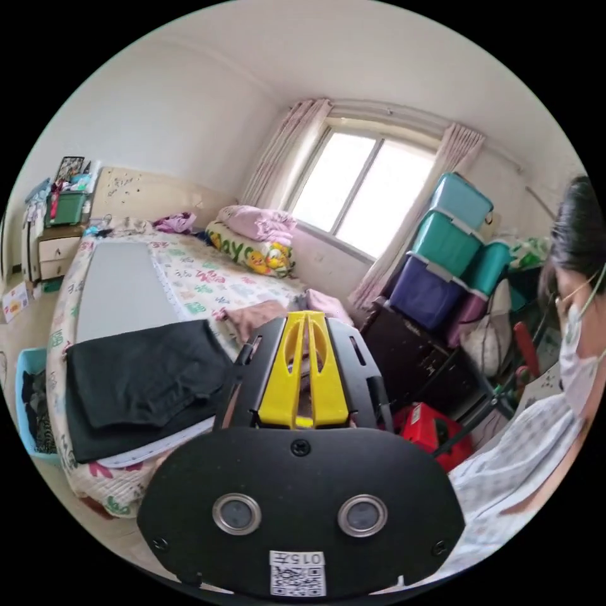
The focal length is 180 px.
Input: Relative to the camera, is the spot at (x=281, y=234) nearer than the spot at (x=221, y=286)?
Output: No.
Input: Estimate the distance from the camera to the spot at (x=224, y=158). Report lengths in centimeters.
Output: Around 212 centimeters.
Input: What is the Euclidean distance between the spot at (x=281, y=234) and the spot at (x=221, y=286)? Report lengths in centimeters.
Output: Around 101 centimeters.
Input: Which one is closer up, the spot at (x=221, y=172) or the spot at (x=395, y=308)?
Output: The spot at (x=395, y=308).
